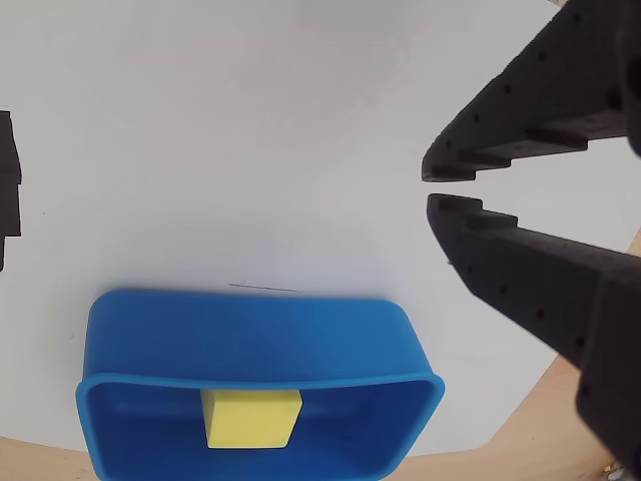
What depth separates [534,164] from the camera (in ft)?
0.907

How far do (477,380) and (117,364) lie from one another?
1.338 feet

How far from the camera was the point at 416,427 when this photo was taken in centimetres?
34.3

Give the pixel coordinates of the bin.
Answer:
(251, 336)

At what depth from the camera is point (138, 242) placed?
28.5 cm

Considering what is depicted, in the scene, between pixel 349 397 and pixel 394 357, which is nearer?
pixel 394 357

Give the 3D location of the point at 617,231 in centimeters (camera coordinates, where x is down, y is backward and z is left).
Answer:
(-2.9, -32.2, -30.4)

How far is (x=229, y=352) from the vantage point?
0.270 m

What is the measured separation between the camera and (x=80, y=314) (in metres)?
0.317

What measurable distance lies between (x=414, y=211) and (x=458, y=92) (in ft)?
0.302

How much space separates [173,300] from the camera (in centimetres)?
29.5

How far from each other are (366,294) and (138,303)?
20.6 cm

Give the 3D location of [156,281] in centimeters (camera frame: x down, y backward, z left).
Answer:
(1.6, -30.7, 12.0)

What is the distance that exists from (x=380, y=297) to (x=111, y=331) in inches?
9.41

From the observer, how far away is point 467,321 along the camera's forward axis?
0.375 m

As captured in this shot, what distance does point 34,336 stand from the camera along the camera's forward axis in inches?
12.82

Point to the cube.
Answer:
(251, 418)

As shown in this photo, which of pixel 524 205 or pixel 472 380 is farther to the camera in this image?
pixel 472 380

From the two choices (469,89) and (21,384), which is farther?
(21,384)
